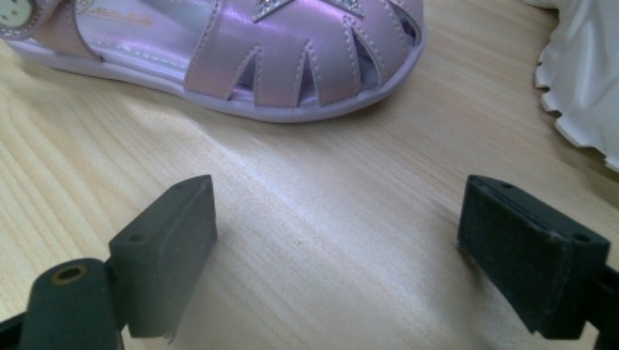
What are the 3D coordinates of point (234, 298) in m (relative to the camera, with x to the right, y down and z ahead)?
(-0.022, 0.037, 0.095)

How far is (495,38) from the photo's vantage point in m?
0.15

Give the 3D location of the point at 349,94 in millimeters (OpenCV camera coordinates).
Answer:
(14, -28, 111)

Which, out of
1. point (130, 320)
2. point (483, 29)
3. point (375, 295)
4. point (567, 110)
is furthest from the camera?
point (483, 29)

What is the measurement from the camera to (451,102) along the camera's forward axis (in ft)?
0.42

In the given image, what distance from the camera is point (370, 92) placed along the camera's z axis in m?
0.11

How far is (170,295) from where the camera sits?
0.206ft

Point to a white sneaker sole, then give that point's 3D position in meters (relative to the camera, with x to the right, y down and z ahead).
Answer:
(583, 72), at (0.097, -0.036, 0.111)

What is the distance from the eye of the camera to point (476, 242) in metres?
0.08

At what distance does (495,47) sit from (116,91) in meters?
0.17

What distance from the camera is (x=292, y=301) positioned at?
0.308 feet

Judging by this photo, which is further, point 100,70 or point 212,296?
point 100,70

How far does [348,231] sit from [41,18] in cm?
12.7

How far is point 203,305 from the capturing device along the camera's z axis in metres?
0.09

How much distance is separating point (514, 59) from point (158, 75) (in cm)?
15.3

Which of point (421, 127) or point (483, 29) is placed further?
point (483, 29)

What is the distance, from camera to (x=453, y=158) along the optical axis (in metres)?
0.12

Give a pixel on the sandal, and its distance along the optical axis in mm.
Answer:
(292, 50), 102 mm

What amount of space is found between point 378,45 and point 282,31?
3.2 centimetres
